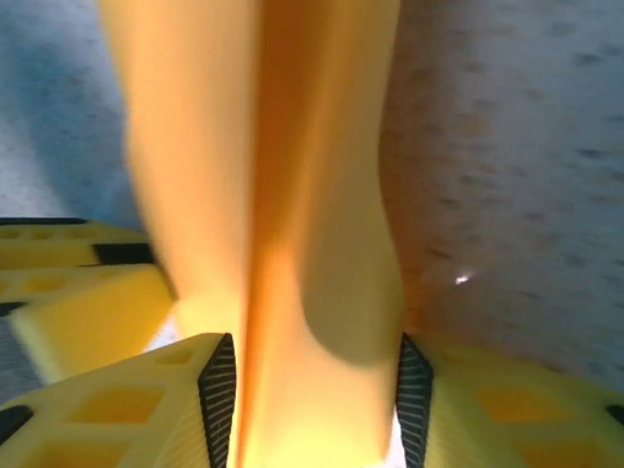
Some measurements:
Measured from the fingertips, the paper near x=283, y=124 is 2 inches away.
